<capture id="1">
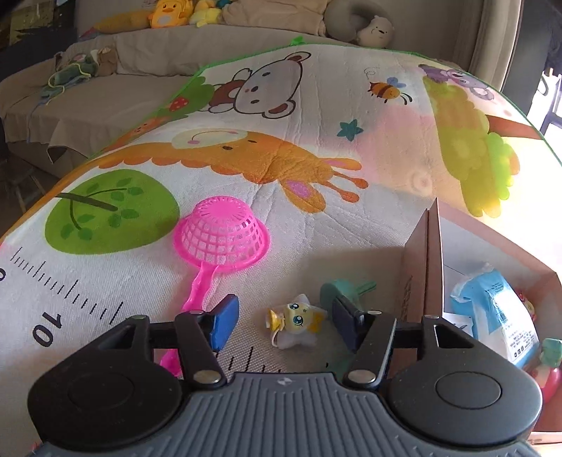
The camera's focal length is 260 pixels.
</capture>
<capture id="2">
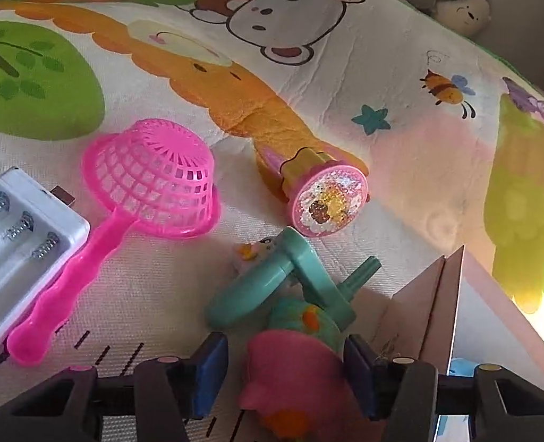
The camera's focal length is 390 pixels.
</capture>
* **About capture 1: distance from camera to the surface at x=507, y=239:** 19.1cm.
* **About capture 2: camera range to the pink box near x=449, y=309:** 17.2cm.
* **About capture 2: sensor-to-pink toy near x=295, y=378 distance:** 13.7cm.
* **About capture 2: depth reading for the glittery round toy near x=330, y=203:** 25.1cm.
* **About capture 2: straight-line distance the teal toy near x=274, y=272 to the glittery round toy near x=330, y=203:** 9.3cm.
